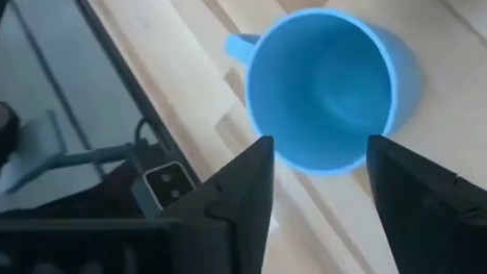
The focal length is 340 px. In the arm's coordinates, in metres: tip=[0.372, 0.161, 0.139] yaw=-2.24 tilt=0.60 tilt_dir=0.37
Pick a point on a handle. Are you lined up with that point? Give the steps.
Handle: pixel (239, 44)
Spot straight below the gripper: (410, 104)
Offset right in the image ≈ -0.089 m
Offset up in the image ≈ 0.040 m
Image right, in the arm's axes = (cos(yaw), sin(yaw)) = (cos(-2.24), sin(-2.24)) = (-0.620, -0.784)
Image up, in the arm's axes = (-sin(yaw), cos(yaw)) = (0.784, -0.620)
Move = offset right × image right + offset up × image up = -0.089 × (-0.620, -0.784) + 0.040 × (0.784, -0.620) = (0.087, 0.045) m
Target = tip + move = (0.372, 0.161) + (0.087, 0.045) = (0.459, 0.206) m
Length of the move = √(0.087² + 0.045²) = 0.098 m
Lined up (within 0.02 m)? 0.098 ≥ 0.02, so no
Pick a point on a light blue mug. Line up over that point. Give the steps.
Light blue mug: pixel (334, 82)
Spot straight below the gripper: (410, 104)
Offset right in the image ≈ -0.058 m
Offset up in the image ≈ 0.013 m
Image right, in the arm's axes = (cos(yaw), sin(yaw)) = (cos(-2.24), sin(-2.24)) = (-0.620, -0.784)
Image up, in the arm's axes = (-sin(yaw), cos(yaw)) = (0.784, -0.620)
Move = offset right × image right + offset up × image up = -0.058 × (-0.620, -0.784) + 0.013 × (0.784, -0.620) = (0.046, 0.037) m
Target = tip + move = (0.372, 0.161) + (0.046, 0.037) = (0.418, 0.198) m
Length of the move = √(0.046² + 0.037²) = 0.059 m
Lined up before moving (within 0.02 m)? 0.059 ≥ 0.02, so no
